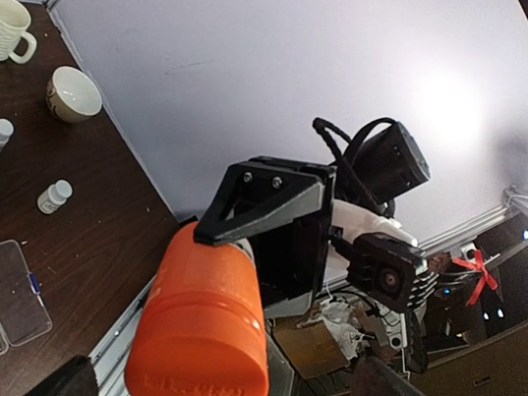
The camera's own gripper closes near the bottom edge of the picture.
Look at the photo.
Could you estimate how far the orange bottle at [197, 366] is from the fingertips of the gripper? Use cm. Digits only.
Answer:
1.1
